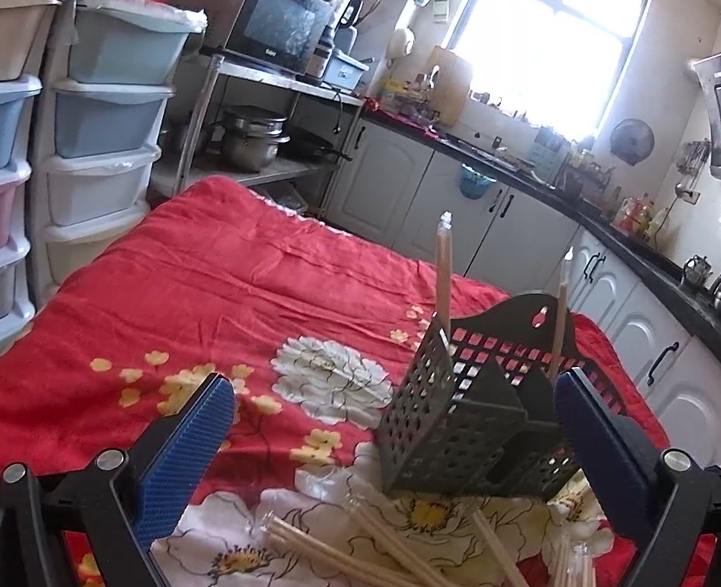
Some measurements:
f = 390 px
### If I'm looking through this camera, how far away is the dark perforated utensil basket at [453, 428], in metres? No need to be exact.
approx. 0.23 m

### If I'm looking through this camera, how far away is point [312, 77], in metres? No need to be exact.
approx. 1.29 m

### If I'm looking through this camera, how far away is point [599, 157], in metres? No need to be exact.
approx. 2.00 m

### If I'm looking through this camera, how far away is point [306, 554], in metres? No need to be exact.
approx. 0.20 m

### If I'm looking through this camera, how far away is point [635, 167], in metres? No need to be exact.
approx. 1.92 m

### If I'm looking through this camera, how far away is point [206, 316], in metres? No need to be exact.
approx. 0.35 m

